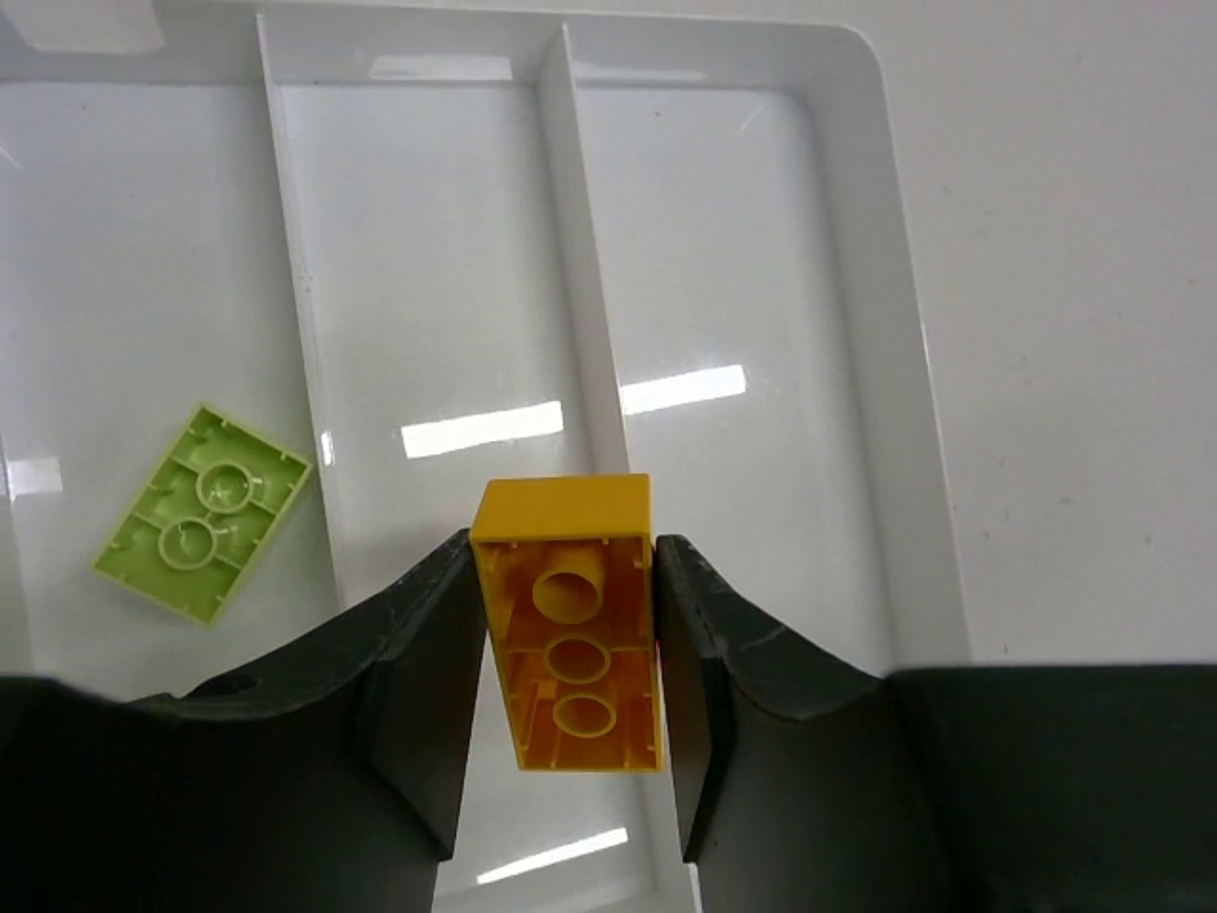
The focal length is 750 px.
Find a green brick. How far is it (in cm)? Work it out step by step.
Pixel: (200, 510)
Opposite edges: (150, 597), (257, 435)
Apparent size = √((257 − 150)² + (597 − 435)²) = 194 px
Actual size ≈ 4.6 cm
Distance = focal length × actual size / apparent size = 750 × 4.6 / 194 = 17.8 cm
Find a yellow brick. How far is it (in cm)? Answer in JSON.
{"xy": [571, 666], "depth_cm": 14.3}
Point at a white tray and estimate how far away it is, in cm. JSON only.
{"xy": [742, 229], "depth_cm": 25.5}
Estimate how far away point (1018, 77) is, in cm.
30.1
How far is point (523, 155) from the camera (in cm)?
23.2
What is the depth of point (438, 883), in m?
0.099
